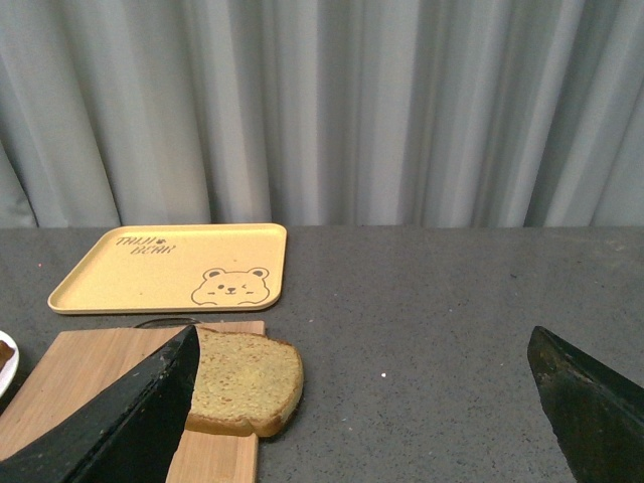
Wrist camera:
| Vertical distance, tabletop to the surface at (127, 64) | 0.281 m |
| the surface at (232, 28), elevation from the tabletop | 0.324 m |
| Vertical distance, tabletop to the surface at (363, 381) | 0.000 m |
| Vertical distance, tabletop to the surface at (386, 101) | 0.217 m |
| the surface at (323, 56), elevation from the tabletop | 0.284 m |
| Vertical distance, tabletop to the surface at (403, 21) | 0.330 m |
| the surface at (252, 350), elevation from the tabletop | 0.032 m |
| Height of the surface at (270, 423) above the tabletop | 0.025 m |
